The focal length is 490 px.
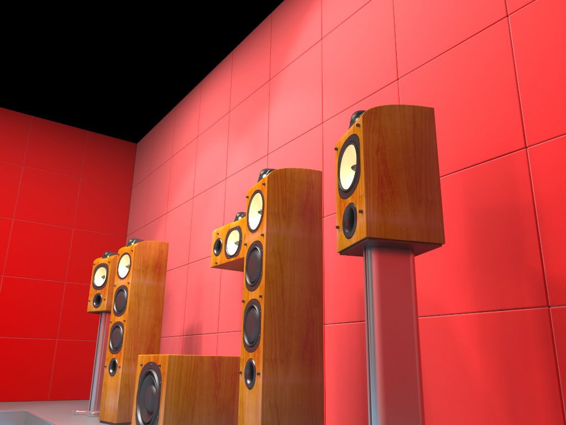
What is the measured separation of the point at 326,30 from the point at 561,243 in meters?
1.69

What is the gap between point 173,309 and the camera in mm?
3584

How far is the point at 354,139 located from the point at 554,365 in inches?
33.2

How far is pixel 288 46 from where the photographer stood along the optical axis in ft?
9.54

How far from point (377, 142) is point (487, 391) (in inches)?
33.6

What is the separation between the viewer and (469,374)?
1.58 m

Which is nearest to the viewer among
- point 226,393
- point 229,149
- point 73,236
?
point 226,393

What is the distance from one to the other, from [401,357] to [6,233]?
4.01 meters

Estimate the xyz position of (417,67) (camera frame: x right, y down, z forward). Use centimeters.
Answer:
(55, -60, 202)

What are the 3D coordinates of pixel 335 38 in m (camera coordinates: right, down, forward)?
(0.27, -0.90, 2.53)

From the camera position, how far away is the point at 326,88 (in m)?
2.52

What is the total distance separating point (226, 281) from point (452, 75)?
1788 millimetres

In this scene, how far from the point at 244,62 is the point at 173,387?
222 cm

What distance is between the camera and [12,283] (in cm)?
416

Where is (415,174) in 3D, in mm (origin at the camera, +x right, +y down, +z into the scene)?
(364, -105, 1341)

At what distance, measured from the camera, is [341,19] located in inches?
99.1

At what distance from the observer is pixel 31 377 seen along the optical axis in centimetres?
408

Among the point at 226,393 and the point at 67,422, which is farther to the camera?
the point at 67,422

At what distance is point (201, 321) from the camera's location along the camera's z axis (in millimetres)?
3181

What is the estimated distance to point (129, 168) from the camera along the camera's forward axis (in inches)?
197

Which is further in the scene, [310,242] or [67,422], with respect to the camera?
[67,422]

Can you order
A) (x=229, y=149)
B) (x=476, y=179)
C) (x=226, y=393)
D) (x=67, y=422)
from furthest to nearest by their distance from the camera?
1. (x=229, y=149)
2. (x=67, y=422)
3. (x=226, y=393)
4. (x=476, y=179)

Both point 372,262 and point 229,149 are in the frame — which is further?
point 229,149
